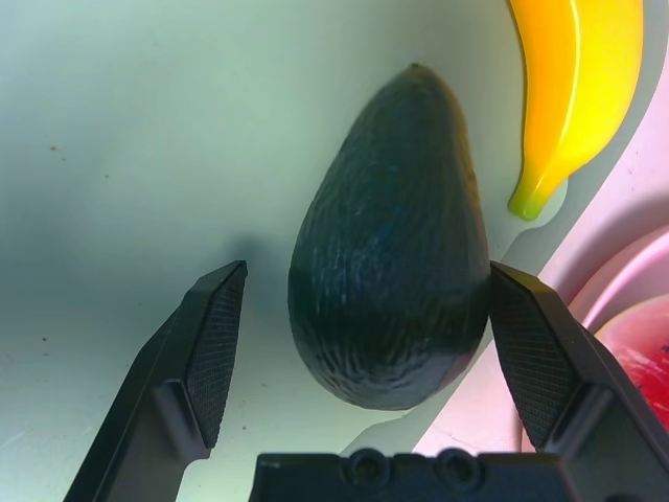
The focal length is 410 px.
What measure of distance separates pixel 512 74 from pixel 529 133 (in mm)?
23

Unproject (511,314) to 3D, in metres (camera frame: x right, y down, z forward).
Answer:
(0.048, 0.016, 0.106)

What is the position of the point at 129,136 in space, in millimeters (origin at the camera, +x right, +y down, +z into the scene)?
(-57, -33, 118)

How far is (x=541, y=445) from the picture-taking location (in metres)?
0.087

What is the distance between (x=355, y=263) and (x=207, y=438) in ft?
0.170

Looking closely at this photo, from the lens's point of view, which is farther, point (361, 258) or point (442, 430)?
point (442, 430)

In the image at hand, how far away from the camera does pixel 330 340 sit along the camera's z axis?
105 millimetres

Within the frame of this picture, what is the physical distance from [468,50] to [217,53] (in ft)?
0.294

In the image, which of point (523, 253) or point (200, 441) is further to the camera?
point (523, 253)

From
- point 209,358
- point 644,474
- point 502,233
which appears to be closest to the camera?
point 644,474

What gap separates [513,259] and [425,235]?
89 millimetres

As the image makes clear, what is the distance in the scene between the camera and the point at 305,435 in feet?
0.510

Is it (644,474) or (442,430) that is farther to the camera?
(442,430)

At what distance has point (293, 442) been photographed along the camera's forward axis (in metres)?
0.154

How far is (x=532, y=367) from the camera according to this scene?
9.4cm

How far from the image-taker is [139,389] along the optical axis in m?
0.077

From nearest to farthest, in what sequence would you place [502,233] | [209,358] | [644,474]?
[644,474] < [209,358] < [502,233]

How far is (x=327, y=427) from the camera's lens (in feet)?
0.518

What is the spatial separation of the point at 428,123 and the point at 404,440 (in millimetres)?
129

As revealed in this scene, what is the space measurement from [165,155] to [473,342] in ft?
0.333

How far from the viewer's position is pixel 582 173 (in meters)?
0.177

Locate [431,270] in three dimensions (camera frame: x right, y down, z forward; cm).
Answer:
(2.5, 0.5, 9.9)

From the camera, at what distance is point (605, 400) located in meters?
0.074
